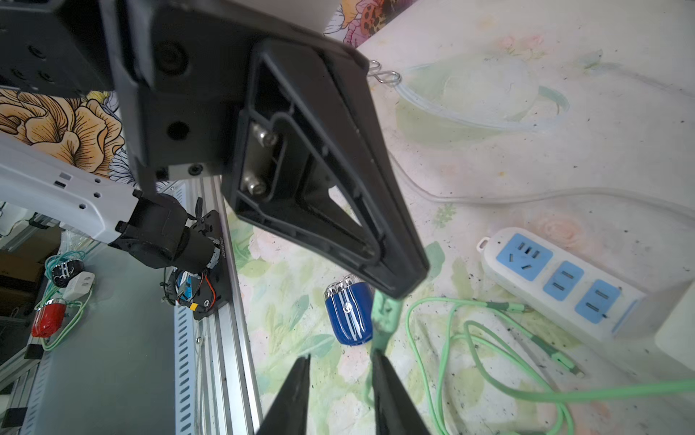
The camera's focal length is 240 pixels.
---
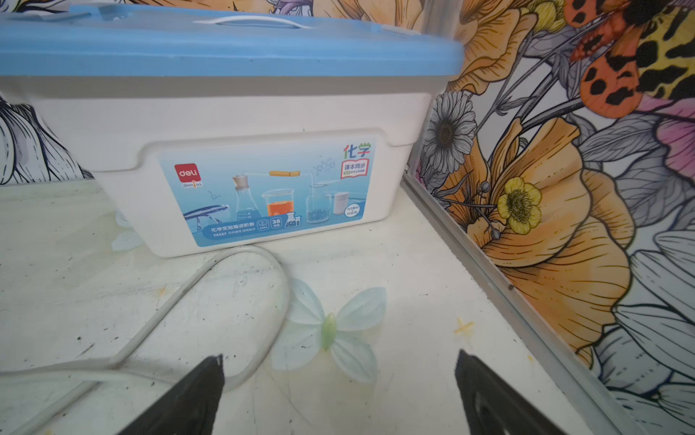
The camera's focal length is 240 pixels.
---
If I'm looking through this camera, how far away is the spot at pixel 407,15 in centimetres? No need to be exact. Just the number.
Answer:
37
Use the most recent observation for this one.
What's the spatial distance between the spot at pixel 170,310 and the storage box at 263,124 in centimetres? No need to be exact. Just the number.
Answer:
17
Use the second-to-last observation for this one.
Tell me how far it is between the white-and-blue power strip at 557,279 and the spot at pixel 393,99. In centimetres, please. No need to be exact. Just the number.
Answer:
36
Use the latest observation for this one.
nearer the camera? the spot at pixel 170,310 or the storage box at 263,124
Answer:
storage box at 263,124
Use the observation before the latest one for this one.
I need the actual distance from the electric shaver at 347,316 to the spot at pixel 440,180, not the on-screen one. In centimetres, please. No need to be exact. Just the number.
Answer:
21
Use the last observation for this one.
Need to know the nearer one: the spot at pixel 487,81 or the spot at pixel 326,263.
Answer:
spot at pixel 326,263
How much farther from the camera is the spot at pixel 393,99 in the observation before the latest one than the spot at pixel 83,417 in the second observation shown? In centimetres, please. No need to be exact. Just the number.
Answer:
28
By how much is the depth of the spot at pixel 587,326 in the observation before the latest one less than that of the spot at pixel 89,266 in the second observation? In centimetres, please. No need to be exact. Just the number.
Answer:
5
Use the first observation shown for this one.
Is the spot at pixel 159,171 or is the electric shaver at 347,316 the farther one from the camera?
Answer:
electric shaver at 347,316
